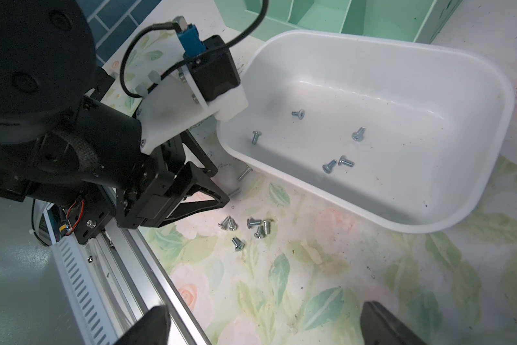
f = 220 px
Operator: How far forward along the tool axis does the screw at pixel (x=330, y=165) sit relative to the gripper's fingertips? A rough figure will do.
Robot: approx. 18 centimetres
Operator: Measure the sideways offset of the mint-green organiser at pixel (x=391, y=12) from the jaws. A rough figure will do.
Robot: 16 centimetres to the right
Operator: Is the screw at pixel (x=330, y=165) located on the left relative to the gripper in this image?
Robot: nope
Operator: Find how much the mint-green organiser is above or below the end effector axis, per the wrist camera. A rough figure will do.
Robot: 14 centimetres up
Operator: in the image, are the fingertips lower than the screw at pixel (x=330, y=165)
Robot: yep
